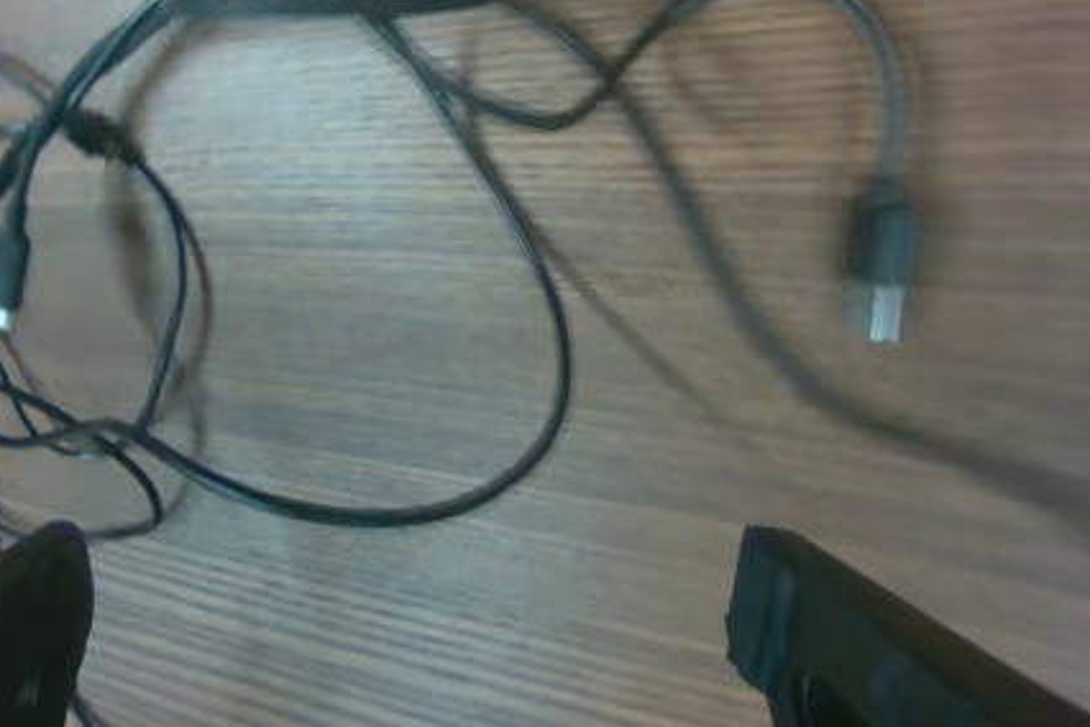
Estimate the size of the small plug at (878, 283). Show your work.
Actual size ≈ 3.6 cm
Endpoints: (874, 341), (888, 178)
Size in pixels = √((888 - 874)² + (341 - 178)²) = 164 px
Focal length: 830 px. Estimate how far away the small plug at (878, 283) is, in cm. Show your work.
Distance = focal length × actual size / size in pixels = 830 × 3.6 / 164 = 18.2 cm
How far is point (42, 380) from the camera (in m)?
0.315
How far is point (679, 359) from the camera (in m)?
0.205
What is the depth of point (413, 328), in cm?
23.7
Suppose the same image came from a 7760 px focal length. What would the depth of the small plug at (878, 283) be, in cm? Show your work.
Distance = focal length × actual size / size in pixels = 7760 × 3.6 / 164 = 170.3 cm
